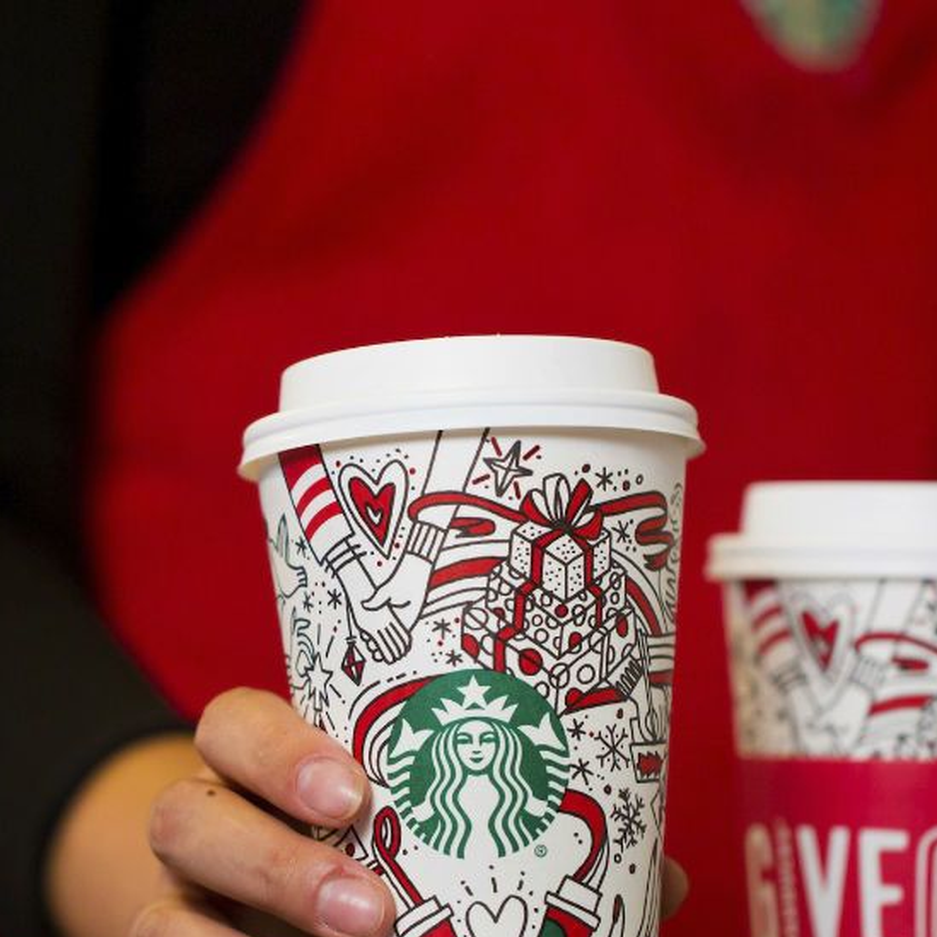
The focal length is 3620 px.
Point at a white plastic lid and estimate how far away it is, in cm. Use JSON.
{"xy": [466, 389], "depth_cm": 72.8}
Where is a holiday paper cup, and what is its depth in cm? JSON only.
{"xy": [490, 692], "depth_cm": 72.5}
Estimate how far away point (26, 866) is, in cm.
85.0
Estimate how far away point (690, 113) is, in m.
1.00
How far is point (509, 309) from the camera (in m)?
1.00
